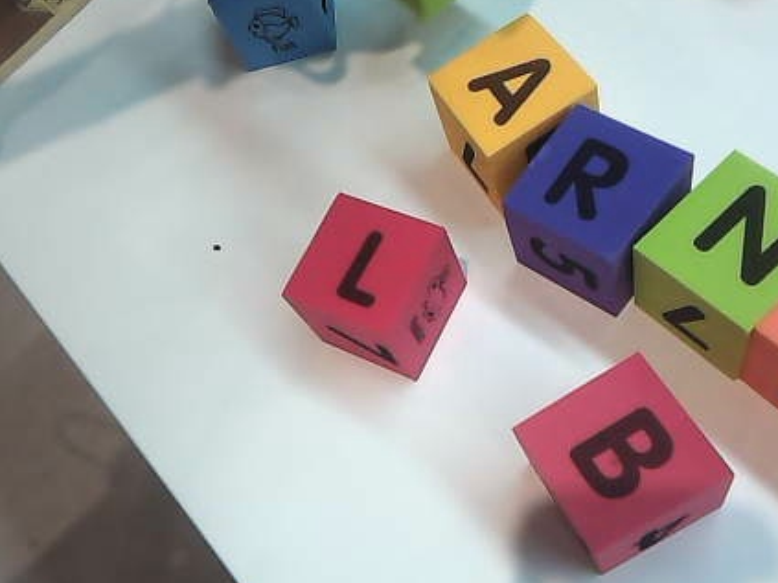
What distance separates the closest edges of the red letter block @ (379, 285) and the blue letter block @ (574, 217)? 2.3 centimetres.
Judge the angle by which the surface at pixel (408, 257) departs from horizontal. 2 deg.
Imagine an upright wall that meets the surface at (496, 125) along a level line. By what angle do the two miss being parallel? 89 deg.
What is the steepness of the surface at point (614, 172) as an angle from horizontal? 0 deg.
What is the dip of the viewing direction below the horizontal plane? 60 deg.
